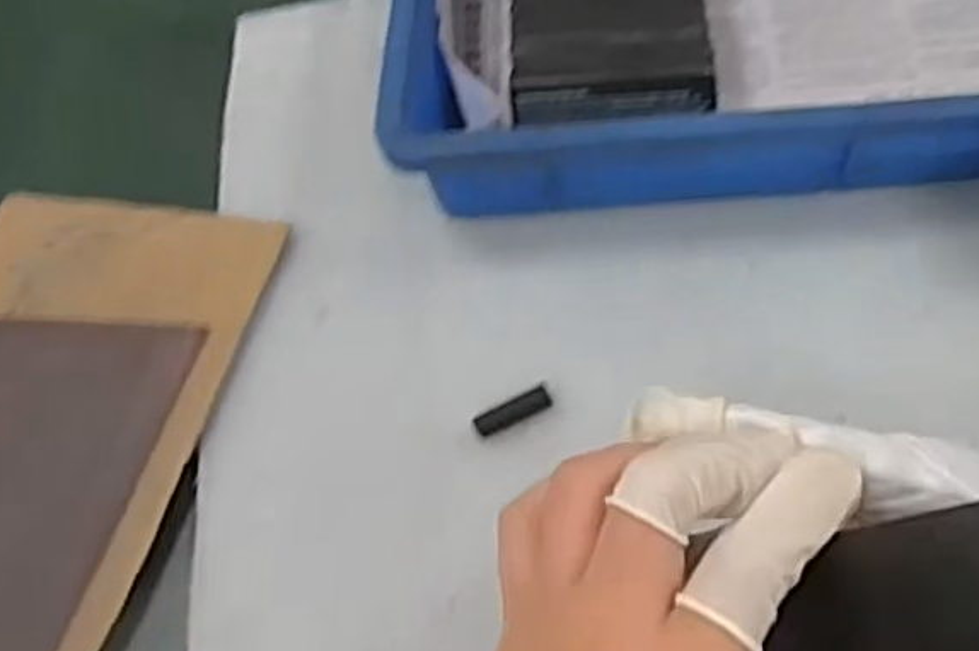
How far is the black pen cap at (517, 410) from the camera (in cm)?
37.9
